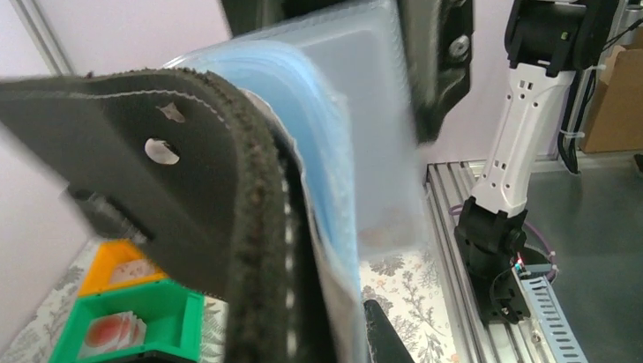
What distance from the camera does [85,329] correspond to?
22.94 inches

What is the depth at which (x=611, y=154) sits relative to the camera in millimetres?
806

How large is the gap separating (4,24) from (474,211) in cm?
82.5

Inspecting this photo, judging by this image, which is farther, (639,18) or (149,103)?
(639,18)

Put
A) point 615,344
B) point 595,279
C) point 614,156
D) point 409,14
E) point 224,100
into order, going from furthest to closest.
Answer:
1. point 614,156
2. point 595,279
3. point 615,344
4. point 409,14
5. point 224,100

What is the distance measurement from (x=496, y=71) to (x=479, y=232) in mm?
370

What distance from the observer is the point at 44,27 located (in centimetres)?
72.3

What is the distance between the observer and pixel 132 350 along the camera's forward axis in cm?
49.8

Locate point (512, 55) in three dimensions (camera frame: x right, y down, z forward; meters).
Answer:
(0.221, -0.147, 0.431)

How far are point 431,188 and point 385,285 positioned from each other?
0.900 ft

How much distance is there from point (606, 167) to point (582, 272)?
0.321 m

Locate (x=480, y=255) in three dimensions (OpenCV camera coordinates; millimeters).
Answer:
(244, 113, 573)

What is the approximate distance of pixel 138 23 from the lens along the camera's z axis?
726 millimetres

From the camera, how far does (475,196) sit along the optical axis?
1.732 feet

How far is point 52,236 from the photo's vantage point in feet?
2.400

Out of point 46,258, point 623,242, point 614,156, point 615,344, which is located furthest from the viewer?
point 614,156

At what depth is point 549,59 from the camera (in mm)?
406

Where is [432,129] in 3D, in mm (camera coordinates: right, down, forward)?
(31, -14, 104)

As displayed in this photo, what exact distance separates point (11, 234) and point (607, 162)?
114.8 centimetres

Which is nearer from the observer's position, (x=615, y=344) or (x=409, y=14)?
(x=409, y=14)

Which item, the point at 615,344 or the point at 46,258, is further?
the point at 46,258

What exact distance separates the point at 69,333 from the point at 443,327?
54.0cm

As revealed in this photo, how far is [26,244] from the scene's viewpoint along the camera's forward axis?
67.8 centimetres
